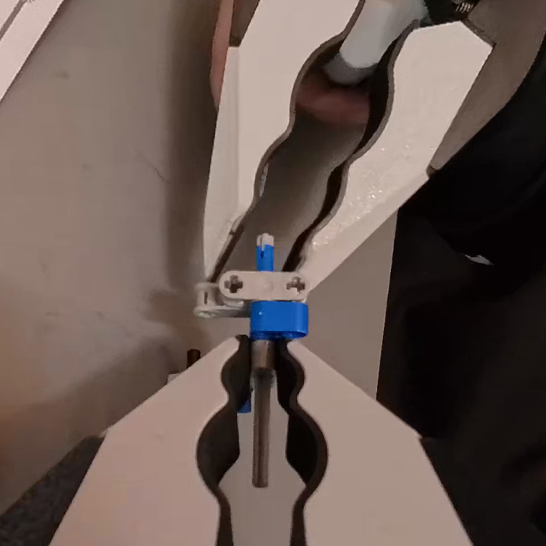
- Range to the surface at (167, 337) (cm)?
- about 18.8 cm
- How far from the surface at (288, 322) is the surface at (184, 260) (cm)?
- about 8.2 cm
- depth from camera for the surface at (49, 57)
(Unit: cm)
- about 17.5 cm
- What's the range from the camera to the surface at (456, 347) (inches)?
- about 12.8 in
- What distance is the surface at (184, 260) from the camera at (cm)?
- about 20.1 cm
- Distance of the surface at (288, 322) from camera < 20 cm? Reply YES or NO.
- YES
